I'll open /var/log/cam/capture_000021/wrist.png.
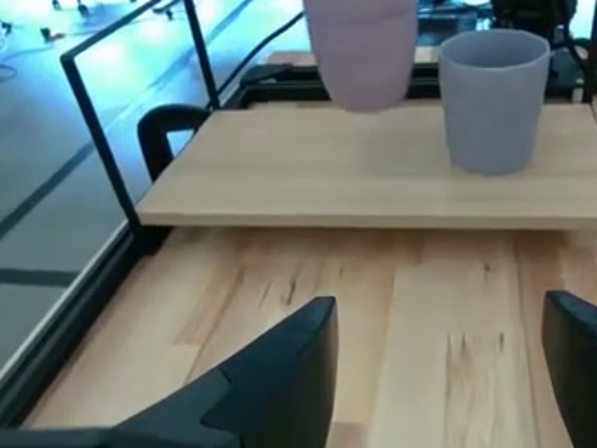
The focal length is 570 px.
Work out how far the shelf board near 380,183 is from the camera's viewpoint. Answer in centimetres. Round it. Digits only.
47

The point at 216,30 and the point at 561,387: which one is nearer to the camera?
point at 561,387

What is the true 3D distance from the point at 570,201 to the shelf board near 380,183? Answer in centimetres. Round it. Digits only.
15

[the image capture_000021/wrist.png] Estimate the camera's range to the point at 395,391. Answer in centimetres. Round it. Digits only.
36

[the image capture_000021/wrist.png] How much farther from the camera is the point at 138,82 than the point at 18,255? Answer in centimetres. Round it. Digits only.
114

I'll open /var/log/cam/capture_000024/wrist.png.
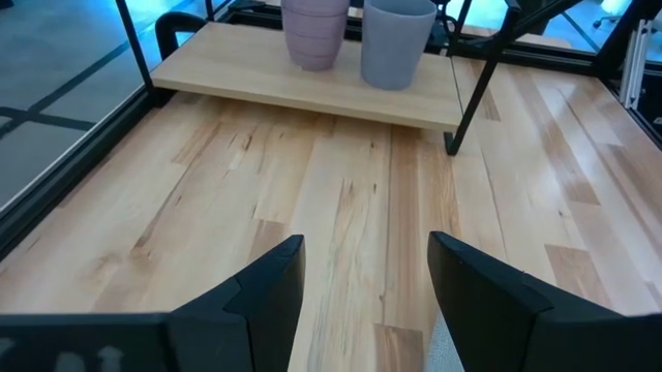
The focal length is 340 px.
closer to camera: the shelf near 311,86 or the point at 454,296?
point at 454,296

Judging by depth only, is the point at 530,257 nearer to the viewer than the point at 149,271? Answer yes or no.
No.

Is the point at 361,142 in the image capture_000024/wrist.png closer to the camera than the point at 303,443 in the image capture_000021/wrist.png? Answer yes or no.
No.

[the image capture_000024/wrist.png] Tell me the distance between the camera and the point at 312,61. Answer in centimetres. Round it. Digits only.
44

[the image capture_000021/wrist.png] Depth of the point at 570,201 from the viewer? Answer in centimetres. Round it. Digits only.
41

